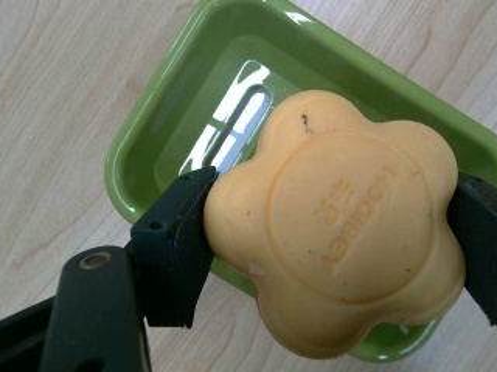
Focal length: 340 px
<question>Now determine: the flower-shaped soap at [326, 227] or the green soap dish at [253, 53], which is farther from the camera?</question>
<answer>green soap dish</answer>
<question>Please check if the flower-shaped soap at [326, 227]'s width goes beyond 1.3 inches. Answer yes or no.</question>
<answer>yes</answer>
